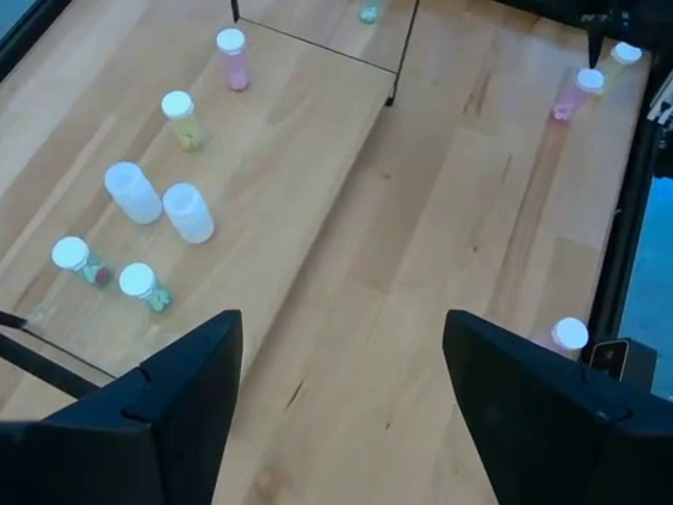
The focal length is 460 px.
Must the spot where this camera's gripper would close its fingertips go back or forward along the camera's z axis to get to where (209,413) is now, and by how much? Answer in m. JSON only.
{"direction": "back", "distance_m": 0.031}

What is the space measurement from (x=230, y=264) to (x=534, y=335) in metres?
0.30

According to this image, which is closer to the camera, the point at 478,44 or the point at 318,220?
the point at 318,220

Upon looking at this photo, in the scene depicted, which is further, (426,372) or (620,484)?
(426,372)

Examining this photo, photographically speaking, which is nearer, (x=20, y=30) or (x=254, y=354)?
(x=254, y=354)

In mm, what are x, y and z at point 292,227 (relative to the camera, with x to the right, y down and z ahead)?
(-43, -23, 432)

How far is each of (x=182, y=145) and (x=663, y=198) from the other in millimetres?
1580

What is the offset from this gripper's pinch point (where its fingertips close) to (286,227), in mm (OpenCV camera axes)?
(-49, -43, 321)

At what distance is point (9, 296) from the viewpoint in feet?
1.41

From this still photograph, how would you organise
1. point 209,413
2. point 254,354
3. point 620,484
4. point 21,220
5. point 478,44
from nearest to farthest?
point 620,484
point 209,413
point 254,354
point 21,220
point 478,44

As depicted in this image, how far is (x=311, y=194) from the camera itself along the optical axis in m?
0.45

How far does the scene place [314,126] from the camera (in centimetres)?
47.4

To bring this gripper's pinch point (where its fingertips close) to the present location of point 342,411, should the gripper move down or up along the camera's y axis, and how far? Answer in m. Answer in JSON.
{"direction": "down", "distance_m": 0.126}

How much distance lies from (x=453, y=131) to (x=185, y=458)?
0.52 meters

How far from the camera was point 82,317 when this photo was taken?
38.5cm

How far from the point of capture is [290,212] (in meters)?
0.44

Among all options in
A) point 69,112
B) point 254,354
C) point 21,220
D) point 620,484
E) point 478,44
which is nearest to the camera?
point 620,484

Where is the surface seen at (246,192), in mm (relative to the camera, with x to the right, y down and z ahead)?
(-90, -59, 442)

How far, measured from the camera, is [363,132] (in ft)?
1.56

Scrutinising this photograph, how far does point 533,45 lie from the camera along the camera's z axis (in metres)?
0.59

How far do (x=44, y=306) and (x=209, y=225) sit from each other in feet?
0.54

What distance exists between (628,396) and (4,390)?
0.49m

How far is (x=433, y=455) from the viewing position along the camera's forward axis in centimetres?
41.1

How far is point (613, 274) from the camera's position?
48.8cm

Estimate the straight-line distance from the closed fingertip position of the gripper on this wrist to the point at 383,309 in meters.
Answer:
0.35

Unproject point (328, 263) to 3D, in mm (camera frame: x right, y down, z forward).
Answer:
(-9, 11, 468)

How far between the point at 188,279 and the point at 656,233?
1526 mm
